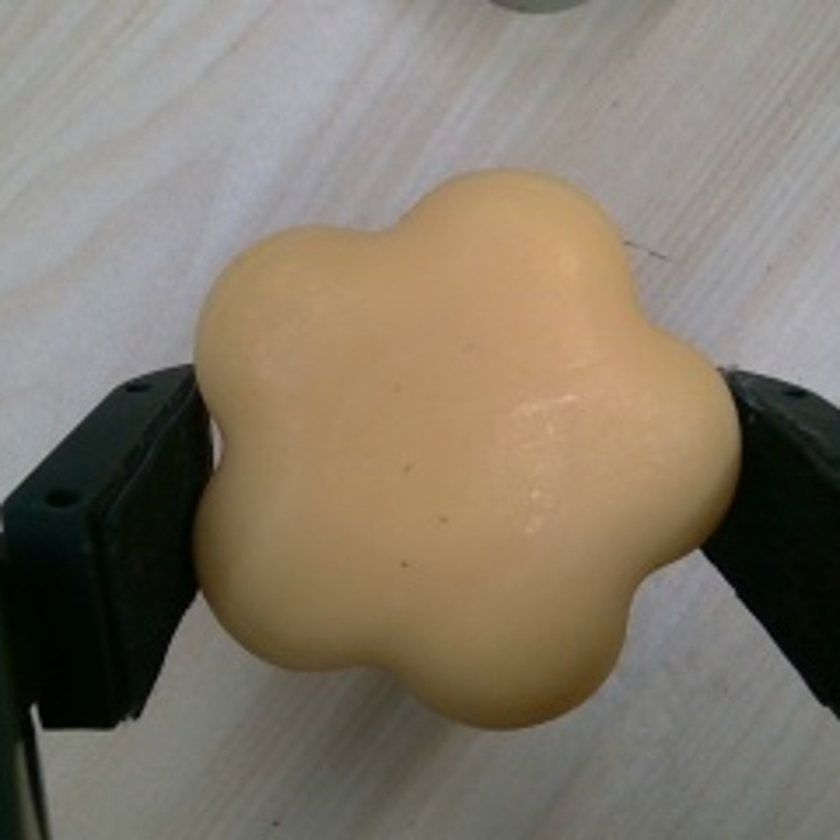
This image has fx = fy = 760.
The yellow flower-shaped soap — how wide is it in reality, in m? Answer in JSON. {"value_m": 0.058}
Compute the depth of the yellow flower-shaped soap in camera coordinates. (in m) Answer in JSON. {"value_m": 0.081}
